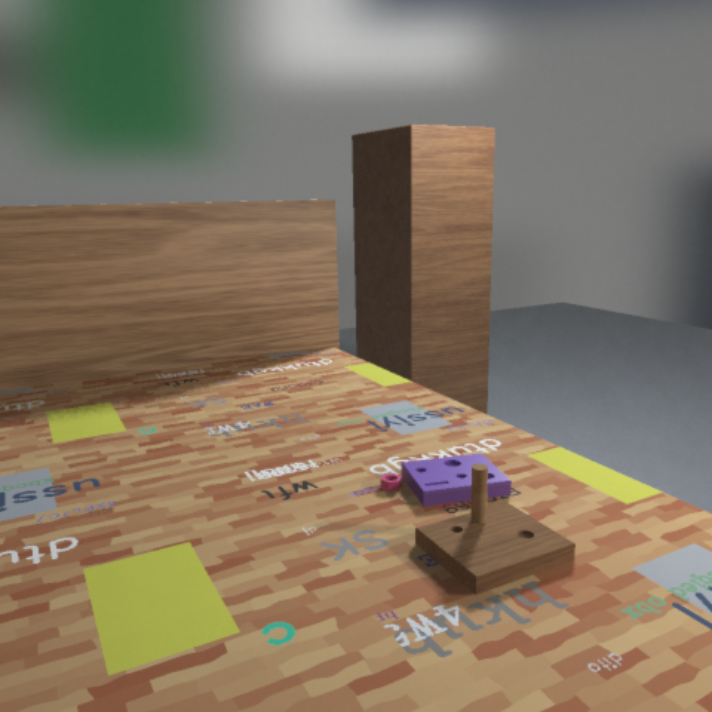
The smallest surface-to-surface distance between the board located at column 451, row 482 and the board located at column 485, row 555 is 3.3 cm.
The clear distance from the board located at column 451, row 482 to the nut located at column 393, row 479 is 0.5 cm.
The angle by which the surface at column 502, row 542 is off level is 0 degrees.
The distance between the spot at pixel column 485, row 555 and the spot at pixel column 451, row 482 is 10.9 cm.
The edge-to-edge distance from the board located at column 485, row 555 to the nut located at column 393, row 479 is 7.9 cm.
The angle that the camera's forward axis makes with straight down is 76 degrees.
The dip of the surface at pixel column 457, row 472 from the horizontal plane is 4 degrees.
